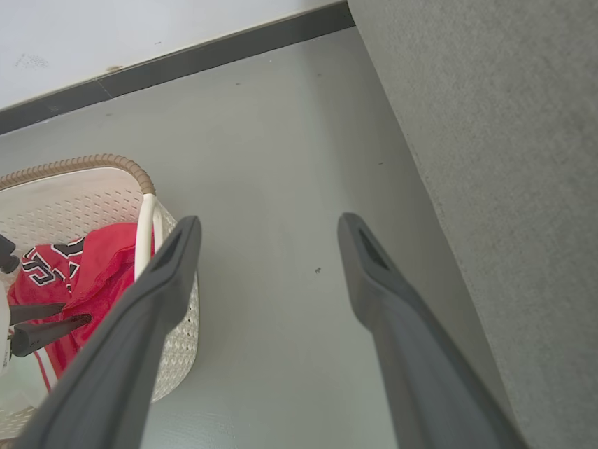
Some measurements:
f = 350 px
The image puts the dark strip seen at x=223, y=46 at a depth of 485mm.
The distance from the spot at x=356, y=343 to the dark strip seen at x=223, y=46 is 432mm.
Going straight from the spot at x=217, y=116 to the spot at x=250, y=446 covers 399mm.
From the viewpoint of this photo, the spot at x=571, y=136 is 127mm away.
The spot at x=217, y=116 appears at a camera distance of 477mm.
